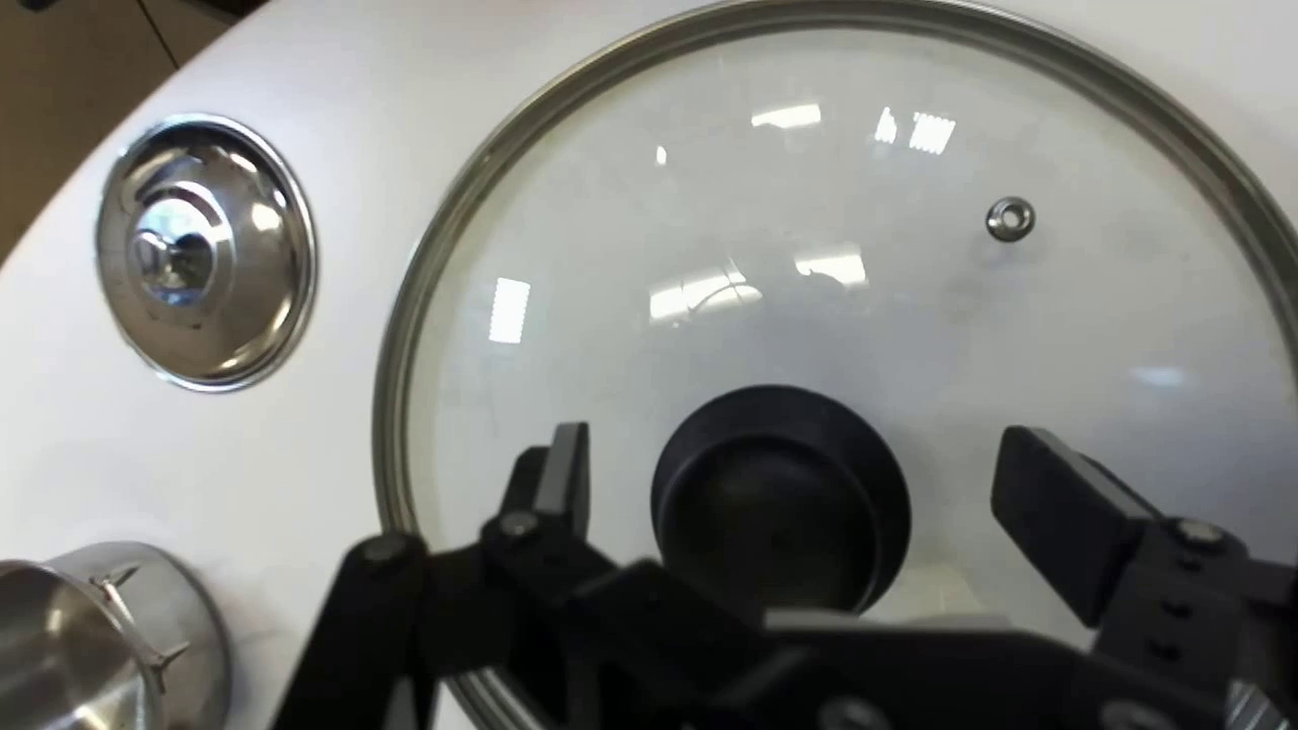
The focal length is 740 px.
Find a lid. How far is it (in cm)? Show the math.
Location: (205, 244)
Opposite edges: (205, 115), (205, 389)
Size in pixels = 389 - 115 = 274 px
Physical size ≈ 9.6 cm
Depth = focal length × physical size / size in pixels = 740 × 9.6 / 274 = 25.9 cm
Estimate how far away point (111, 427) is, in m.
0.29
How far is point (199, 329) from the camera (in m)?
0.27
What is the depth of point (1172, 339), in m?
0.19
